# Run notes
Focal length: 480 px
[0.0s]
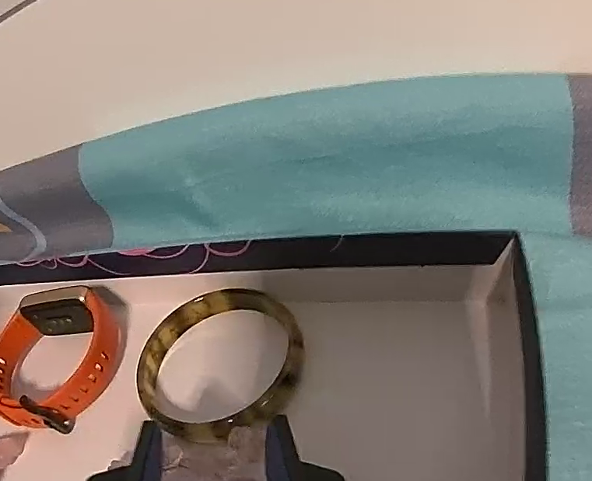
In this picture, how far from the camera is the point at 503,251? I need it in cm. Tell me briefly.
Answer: 14.3 cm.
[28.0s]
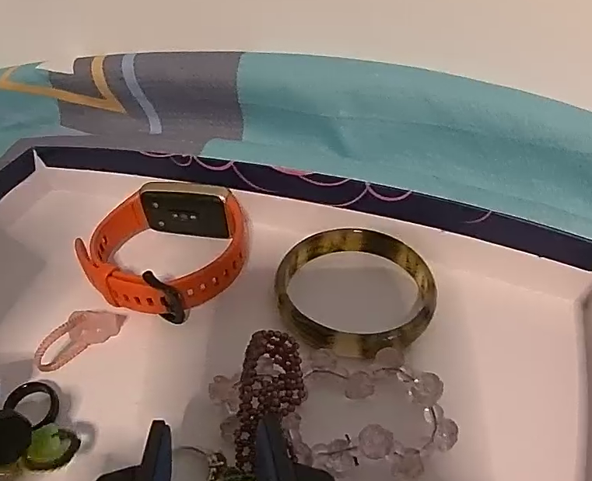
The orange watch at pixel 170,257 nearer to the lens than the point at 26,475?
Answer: no
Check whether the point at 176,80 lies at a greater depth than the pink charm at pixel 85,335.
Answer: yes
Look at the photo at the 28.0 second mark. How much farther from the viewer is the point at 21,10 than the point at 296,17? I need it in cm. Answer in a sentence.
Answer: The point at 21,10 is 5.1 cm farther back.
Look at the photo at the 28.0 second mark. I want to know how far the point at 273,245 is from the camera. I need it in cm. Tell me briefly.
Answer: Around 20.5 cm.
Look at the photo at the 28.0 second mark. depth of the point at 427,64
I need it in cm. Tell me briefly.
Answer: Around 26.5 cm.
